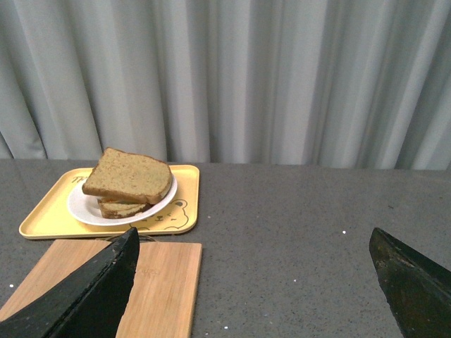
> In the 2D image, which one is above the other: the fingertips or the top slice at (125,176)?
In the 2D image, the top slice at (125,176) is above the fingertips.
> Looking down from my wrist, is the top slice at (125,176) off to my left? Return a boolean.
True
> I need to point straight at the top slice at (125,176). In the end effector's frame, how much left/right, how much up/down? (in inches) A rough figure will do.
Shift 7 inches to the left and 7 inches down.
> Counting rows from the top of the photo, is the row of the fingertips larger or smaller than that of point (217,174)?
The row number is larger for the fingertips.
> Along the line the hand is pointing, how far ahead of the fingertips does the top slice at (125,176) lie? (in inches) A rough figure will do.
The top slice at (125,176) is 14 inches ahead.
